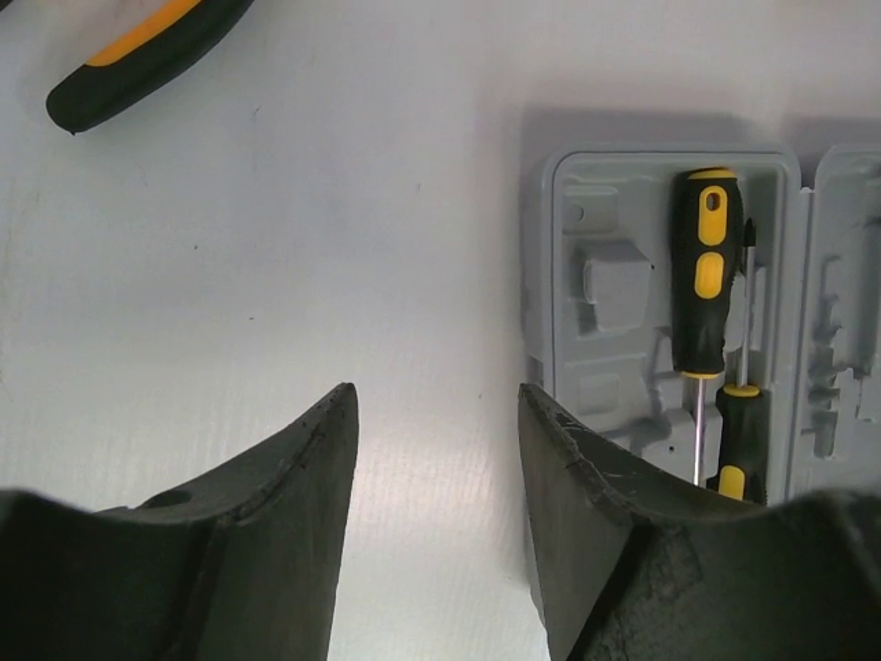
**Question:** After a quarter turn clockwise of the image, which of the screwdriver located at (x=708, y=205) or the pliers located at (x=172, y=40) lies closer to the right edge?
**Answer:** the pliers

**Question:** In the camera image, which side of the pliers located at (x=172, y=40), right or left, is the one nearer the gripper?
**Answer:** right

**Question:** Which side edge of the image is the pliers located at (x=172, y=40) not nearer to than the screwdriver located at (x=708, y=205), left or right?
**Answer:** right

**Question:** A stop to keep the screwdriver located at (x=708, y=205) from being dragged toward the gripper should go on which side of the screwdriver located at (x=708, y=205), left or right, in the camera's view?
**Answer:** left

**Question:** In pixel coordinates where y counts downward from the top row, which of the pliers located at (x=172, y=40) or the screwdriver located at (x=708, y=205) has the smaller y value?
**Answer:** the pliers

